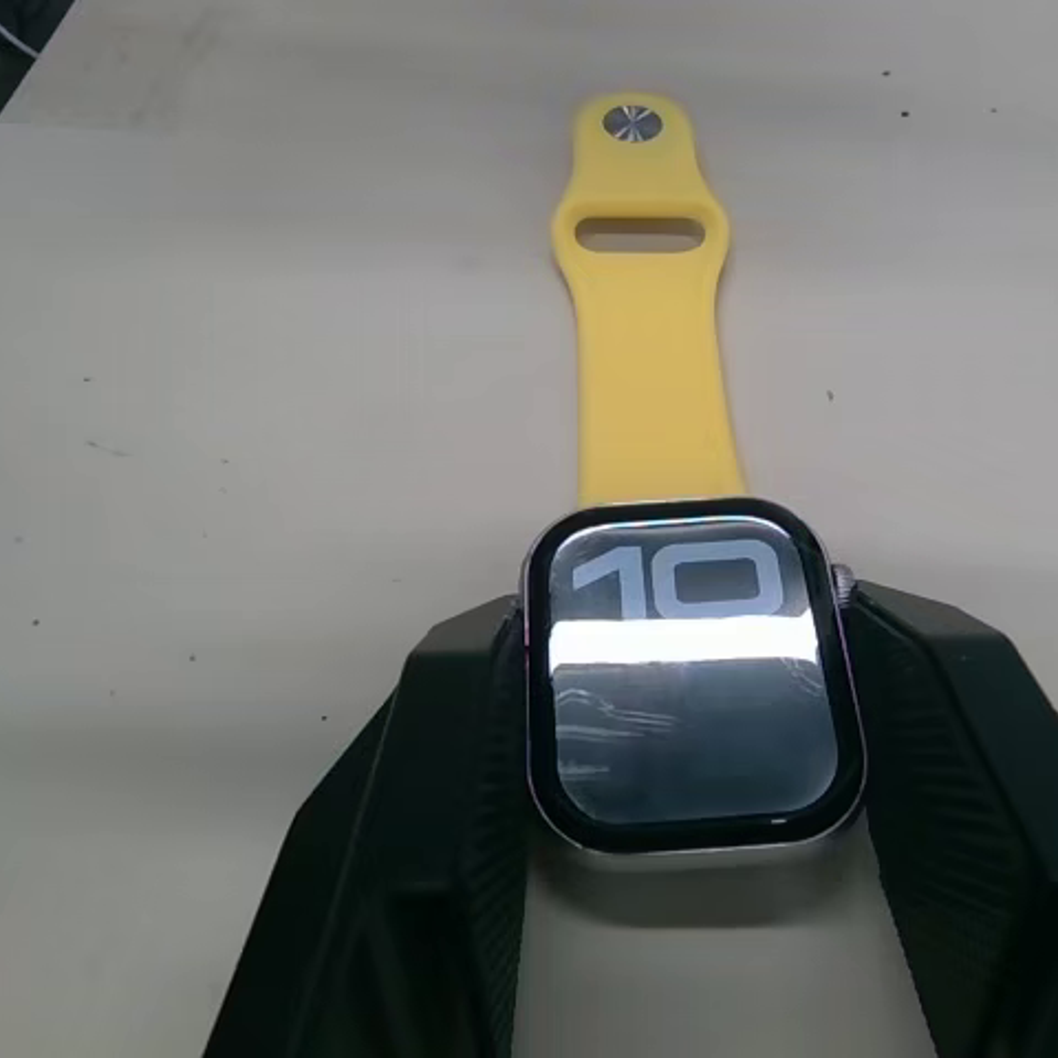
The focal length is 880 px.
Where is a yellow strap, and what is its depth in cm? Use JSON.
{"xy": [655, 430], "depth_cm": 12.1}
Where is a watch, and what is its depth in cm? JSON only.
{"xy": [691, 684], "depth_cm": 8.8}
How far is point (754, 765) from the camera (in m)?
0.084
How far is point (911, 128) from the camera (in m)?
0.168
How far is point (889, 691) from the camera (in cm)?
8.4
